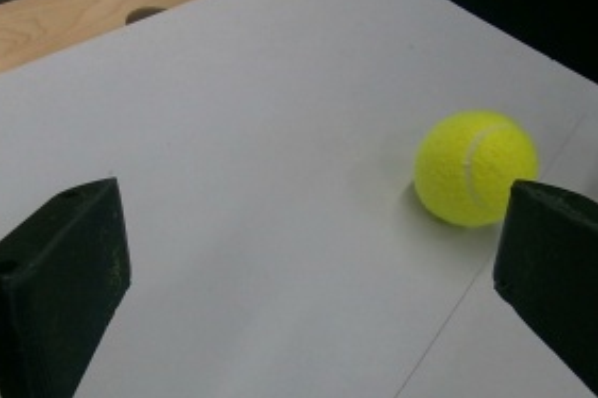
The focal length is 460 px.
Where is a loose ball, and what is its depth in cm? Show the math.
Position in the image: (475, 169)
Opposite edges: (434, 213), (510, 119)
Span in pixels = √((510 − 434)² + (213 − 119)²) = 121 px
Real span ≈ 6.4 cm
Distance = focal length × real span / span in pixels = 460 × 6.4 / 121 = 24.3 cm
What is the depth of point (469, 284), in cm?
26.4
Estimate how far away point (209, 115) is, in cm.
30.2
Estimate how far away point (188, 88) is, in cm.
31.3
